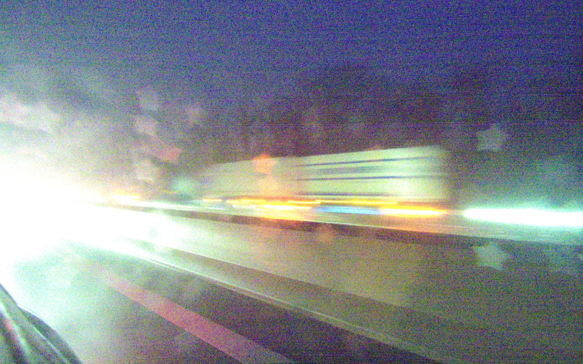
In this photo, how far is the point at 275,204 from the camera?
2133 centimetres

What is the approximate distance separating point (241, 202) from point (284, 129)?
56.1m

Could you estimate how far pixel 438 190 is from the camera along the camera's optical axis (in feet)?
47.1

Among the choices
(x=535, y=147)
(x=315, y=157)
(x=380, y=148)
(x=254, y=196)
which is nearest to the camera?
(x=380, y=148)

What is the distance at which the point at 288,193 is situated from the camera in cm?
2040

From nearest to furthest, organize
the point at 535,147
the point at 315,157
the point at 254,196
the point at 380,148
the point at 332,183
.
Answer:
the point at 380,148 → the point at 332,183 → the point at 315,157 → the point at 254,196 → the point at 535,147

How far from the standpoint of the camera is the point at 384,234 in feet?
52.2

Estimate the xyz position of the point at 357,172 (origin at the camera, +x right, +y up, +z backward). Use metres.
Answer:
(3.99, 0.46, -17.11)

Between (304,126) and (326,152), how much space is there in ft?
200

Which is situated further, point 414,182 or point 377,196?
point 377,196

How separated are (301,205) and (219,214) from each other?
12.4 meters

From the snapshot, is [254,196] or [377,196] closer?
[377,196]

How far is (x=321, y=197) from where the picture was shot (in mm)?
18510

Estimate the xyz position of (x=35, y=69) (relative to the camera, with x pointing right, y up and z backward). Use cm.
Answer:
(-85, 36, -102)

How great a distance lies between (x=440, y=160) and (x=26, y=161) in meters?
14.9

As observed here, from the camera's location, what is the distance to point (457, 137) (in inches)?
550

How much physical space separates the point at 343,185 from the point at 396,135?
4012 millimetres

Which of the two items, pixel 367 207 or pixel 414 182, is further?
pixel 367 207

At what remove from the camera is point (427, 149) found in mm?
14726

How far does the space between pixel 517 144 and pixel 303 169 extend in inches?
1173

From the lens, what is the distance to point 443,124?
52.3 m

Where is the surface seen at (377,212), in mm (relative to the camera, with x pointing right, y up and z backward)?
(4850, -1653, -16289)

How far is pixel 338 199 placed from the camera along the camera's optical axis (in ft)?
58.9
